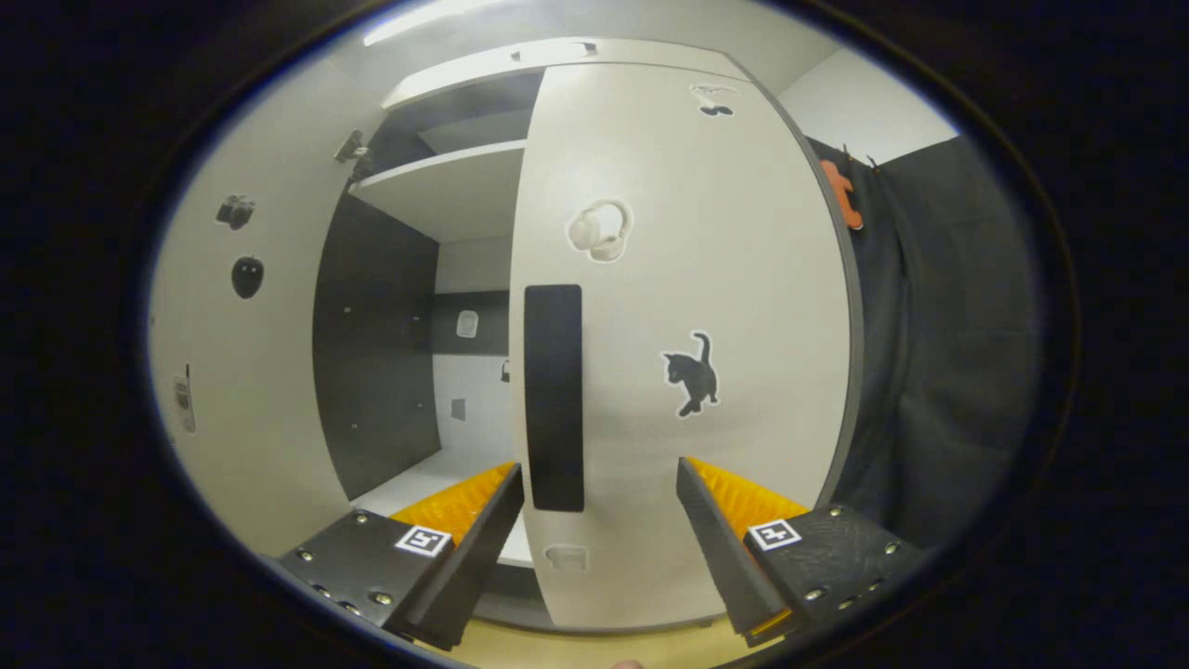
(1) Need the closer of the dark side panel at (372, 352) and the black handle at (554, 400) to the camera.
Solution: black handle
(2) Teleop here, how wide is the black handle at (554, 400) so I can set the jaws in cm?
Solution: 2.9
(3) What distance separates the white shelf at (445, 185) from the camera in cm?
Solution: 27.8
